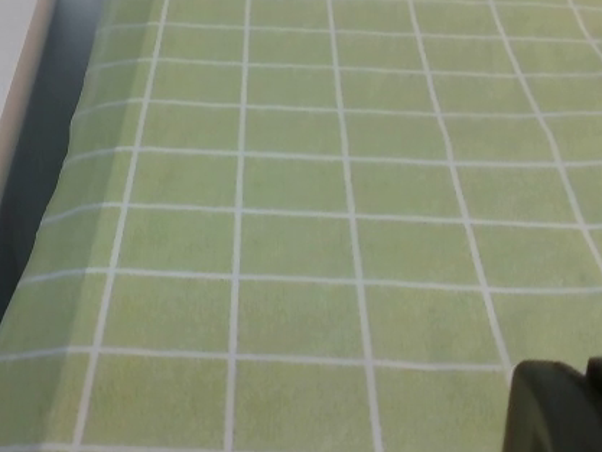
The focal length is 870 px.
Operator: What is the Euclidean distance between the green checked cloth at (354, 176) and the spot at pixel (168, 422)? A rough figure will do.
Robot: Approx. 6 in
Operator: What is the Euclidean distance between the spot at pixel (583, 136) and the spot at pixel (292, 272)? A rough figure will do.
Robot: Approx. 7 in
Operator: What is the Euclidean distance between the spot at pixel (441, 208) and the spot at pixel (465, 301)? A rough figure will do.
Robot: Approx. 2 in
